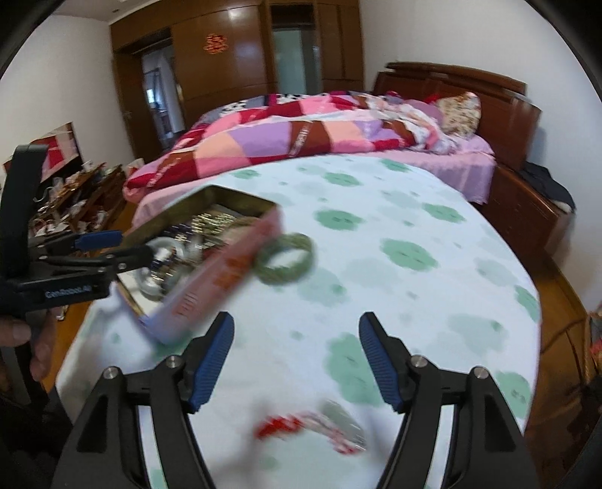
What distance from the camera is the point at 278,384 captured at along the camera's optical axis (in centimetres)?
16.0

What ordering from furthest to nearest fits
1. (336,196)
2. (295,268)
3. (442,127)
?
(442,127), (336,196), (295,268)

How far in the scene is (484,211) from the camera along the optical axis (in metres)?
1.065

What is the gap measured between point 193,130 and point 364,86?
2.797m

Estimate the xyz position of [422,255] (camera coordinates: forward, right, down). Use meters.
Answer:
(0.243, 0.152, -0.002)

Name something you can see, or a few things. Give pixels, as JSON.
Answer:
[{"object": "green bangle", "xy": [284, 258]}, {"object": "glossy wardrobe", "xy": [241, 56]}]

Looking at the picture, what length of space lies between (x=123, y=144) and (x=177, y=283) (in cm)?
341.7

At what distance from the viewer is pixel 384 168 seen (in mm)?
406

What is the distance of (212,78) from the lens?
89.93 inches

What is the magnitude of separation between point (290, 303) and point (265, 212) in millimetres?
132

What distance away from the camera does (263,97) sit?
5.783 ft

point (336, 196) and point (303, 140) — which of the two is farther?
point (303, 140)

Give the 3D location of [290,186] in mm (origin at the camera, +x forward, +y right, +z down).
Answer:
(388, -6, -122)

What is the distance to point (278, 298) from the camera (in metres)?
0.224

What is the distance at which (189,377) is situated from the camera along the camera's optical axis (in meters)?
0.066

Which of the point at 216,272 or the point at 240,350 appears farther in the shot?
the point at 216,272

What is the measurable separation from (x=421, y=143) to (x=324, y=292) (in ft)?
3.645

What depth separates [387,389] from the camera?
71 millimetres
